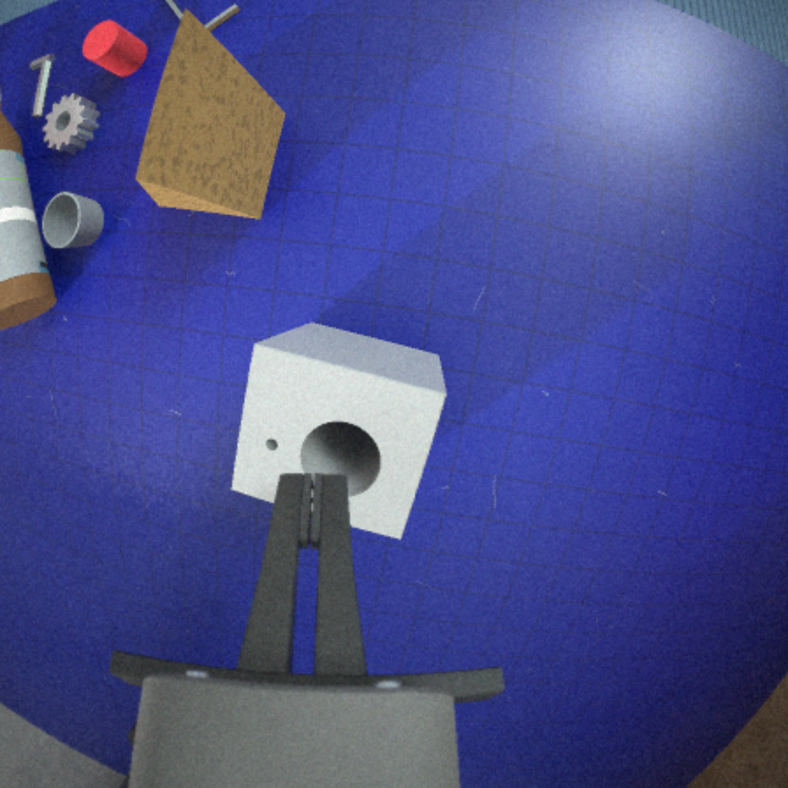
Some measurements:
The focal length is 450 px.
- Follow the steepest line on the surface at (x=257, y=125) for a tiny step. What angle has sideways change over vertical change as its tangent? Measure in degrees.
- about 0 deg
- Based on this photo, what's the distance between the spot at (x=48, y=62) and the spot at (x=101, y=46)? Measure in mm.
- about 81mm
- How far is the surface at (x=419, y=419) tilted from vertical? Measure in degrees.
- about 90 deg
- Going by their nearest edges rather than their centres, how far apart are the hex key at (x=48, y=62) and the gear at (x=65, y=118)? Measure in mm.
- about 20mm
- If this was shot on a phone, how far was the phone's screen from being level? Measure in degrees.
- about 14 deg
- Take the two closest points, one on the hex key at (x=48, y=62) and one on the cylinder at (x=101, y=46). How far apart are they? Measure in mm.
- about 57mm
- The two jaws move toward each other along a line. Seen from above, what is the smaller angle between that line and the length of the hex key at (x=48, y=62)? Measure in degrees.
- about 88 deg
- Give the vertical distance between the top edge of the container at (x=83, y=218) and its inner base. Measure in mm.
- about 20mm
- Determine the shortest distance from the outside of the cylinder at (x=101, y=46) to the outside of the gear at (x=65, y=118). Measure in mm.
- about 22mm
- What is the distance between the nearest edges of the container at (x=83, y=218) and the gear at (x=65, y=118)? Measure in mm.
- about 32mm
